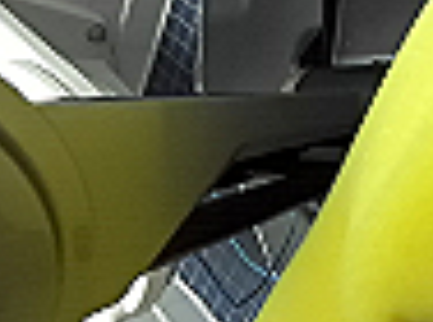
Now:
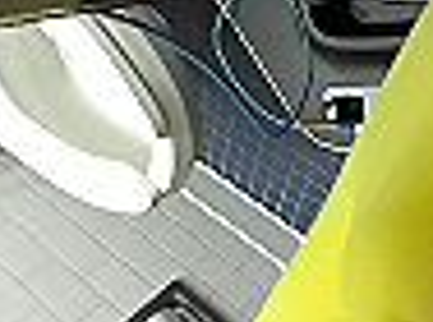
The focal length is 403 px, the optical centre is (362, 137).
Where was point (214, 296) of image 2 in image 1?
out of view
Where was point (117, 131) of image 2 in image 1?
hidden
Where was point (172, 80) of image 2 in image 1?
hidden
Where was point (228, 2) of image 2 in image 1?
hidden
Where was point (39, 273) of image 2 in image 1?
out of view
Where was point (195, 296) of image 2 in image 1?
out of view
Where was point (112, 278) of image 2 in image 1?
out of view
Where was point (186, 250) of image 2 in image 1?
out of view
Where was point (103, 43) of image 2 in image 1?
hidden
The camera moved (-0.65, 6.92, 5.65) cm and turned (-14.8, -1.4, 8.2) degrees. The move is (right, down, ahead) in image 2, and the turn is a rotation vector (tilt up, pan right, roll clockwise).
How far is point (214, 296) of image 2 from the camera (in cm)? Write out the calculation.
In image 1: out of view, so can't triangulate
Estimated depth ≈ 93.7 cm
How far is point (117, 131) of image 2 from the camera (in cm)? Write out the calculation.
In image 1: hidden, so can't triangulate
Estimated depth ≈ 65.2 cm
